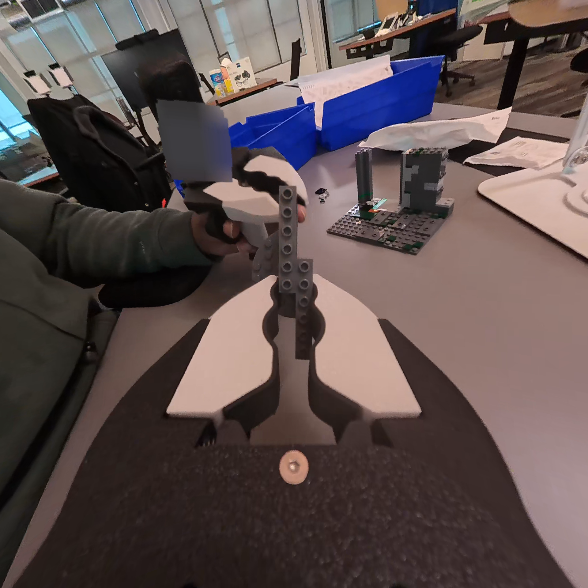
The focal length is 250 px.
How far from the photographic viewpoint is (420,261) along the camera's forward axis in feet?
0.873

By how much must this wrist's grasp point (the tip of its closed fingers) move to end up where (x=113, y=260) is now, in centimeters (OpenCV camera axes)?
(-25.4, -3.9, 20.3)

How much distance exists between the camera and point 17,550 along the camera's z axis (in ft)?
0.579

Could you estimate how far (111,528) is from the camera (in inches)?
1.65

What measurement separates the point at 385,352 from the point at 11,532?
0.970ft

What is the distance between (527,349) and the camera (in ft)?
0.584

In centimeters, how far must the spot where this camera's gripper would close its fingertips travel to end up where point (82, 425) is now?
25.4

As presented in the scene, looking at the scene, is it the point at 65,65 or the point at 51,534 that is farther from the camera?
the point at 65,65

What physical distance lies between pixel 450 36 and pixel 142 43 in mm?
4662

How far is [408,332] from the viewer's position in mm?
212

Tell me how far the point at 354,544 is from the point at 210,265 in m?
0.353

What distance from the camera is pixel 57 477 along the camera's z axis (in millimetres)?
202

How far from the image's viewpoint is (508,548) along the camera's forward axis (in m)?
0.040

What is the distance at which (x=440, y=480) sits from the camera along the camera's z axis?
4.8 cm

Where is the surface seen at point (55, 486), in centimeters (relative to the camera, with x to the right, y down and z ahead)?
(-19.1, 15.4, 19.7)

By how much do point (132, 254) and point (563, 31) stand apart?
1716 mm

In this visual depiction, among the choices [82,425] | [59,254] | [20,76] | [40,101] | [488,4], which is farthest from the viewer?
[20,76]

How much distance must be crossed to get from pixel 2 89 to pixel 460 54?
7622mm

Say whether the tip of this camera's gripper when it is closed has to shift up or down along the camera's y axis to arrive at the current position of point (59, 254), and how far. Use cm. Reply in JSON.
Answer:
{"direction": "up", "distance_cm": 4.6}

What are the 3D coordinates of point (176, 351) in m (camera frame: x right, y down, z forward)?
(-0.039, 0.019, 0.081)

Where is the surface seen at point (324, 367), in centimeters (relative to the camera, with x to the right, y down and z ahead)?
(0.9, 2.2, 7.5)

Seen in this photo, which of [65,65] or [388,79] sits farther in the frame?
[65,65]

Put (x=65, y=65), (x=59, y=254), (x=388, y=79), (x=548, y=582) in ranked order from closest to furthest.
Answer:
(x=548, y=582), (x=59, y=254), (x=388, y=79), (x=65, y=65)

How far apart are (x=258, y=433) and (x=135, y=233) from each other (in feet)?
0.988

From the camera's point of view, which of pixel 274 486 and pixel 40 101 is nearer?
pixel 274 486

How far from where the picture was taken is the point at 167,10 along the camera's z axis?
180.93 inches

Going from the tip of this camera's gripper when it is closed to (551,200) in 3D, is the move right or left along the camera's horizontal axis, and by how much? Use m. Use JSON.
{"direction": "right", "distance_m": 0.284}
